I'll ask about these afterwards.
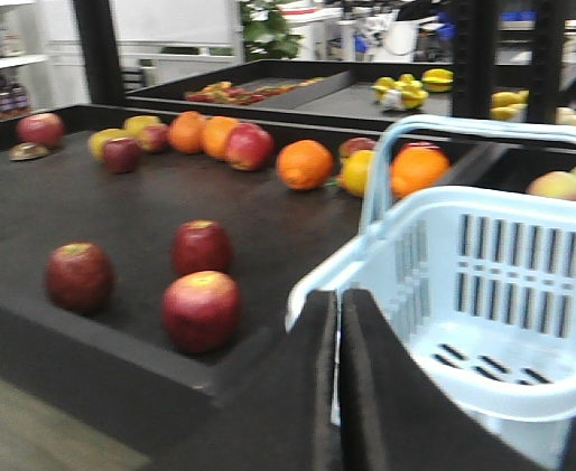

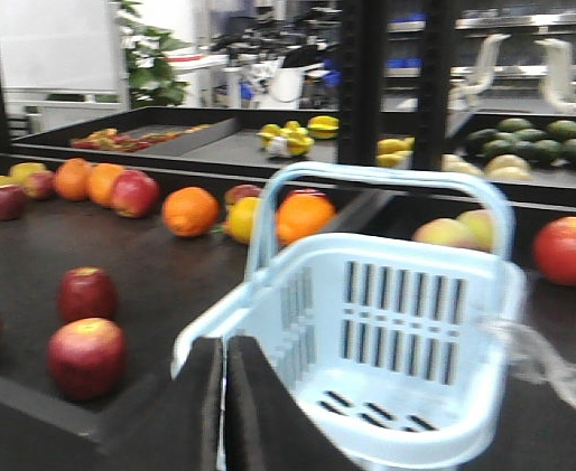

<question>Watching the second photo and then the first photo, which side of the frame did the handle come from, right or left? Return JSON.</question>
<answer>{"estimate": "left"}</answer>
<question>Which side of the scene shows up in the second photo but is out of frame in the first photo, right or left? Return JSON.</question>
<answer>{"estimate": "right"}</answer>
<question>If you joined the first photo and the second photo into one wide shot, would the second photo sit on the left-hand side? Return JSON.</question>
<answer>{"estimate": "no"}</answer>
